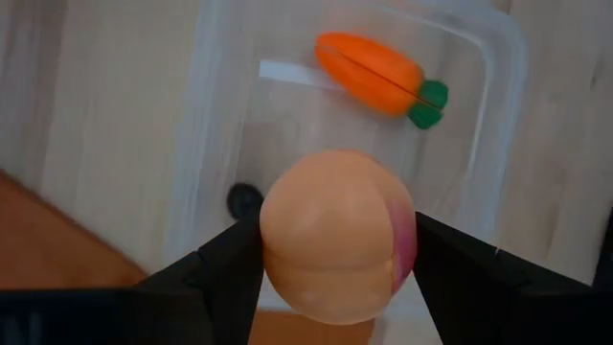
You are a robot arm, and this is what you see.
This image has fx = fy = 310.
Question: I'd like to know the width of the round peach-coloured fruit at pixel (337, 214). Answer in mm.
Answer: approximately 43 mm

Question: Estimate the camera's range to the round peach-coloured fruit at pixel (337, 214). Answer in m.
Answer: approximately 0.079 m

